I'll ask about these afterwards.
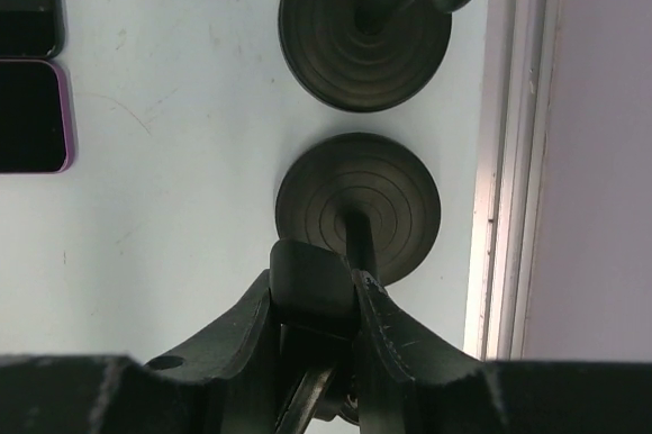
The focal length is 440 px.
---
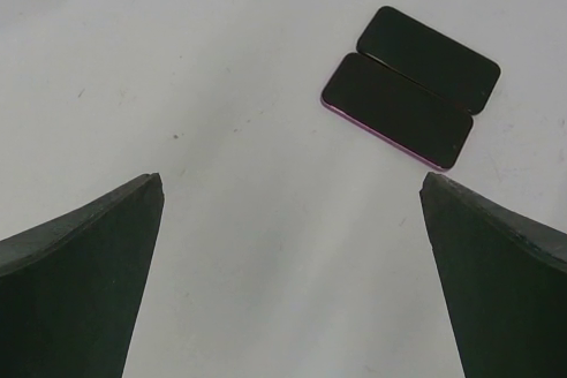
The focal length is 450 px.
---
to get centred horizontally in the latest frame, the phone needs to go left.
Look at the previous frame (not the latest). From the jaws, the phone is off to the left as seen in the photo.
